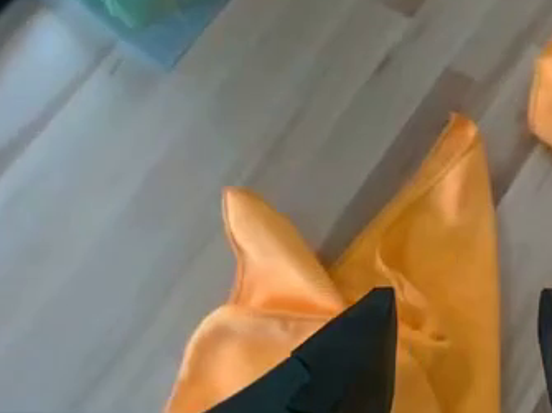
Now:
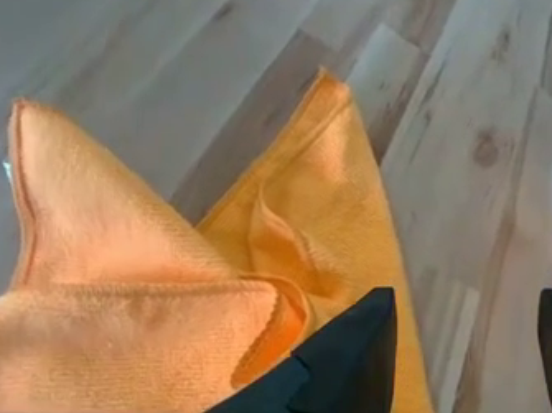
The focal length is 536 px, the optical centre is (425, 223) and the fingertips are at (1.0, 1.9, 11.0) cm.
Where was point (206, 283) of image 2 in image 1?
[325, 314]
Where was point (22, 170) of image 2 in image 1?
[230, 230]
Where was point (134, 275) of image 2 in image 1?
[284, 305]
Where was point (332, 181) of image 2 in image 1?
[447, 222]
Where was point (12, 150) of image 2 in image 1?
[224, 217]
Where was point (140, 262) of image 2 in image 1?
[289, 295]
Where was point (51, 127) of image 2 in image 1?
[241, 203]
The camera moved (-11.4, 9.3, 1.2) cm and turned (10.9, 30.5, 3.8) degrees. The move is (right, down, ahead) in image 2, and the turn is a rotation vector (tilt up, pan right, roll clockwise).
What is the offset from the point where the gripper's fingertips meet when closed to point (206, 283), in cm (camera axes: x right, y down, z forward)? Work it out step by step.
Same point in image 1: (325, 314)
Lens distortion: small
Corrected for the turn = (325, 314) rotated by (-10.9, -30.5, -3.8) degrees = (-50, 495)
Shift in x = -50 - 206 = -256 px
Pixels from centre = -50 - 425 = -475 px
Depth = (focal length * move right - pixels from centre * move ahead) / shift = (536 * (-11.4) - (-475) * 1.2) / (-256) = (-6110.4 - (-570)) / (-256) = -5540.4 / (-256) = 21.6 cm
Right of the camera = (x - centre x) * depth / focal length = (206 - 425) * 21.6 / 536 = -8.8 cm
Down from the camera = (y - centre y) * depth / focal length = (283 - 223) * 21.6 / 536 = 2.4 cm
Offset = (right, down, depth) - fingertips = (-8.8, 2.4, 21.6) - (1.0, 1.9, 11.0) = (-9.8, 0.5, 10.6) cm
Between the fingers? no
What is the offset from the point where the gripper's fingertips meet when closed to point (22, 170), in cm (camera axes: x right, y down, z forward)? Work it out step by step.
Same point in image 1: (230, 230)
Lens distortion: small
Corrected for the turn = (230, 230) rotated by (-10.9, -30.5, -3.8) degrees = (-236, 398)
Shift in x = -236 - 22 = -258 px
Pixels from centre = -236 - 425 = -661 px
Depth = (focal length * move right - pixels from centre * move ahead) / shift = (536 * (-11.4) - (-661) * 1.2) / (-258) = (-6110.4 - (-793.2)) / (-258) = -5317.2 / (-258) = 20.6 cm
Right of the camera ~ -15.7 cm
Down from the camera ~ -2.1 cm
Offset = (right, down, depth) - fingertips = (-15.7, -2.1, 20.6) - (1.0, 1.9, 11.0) = (-16.7, -4.0, 9.6) cm
Between the fingers? no
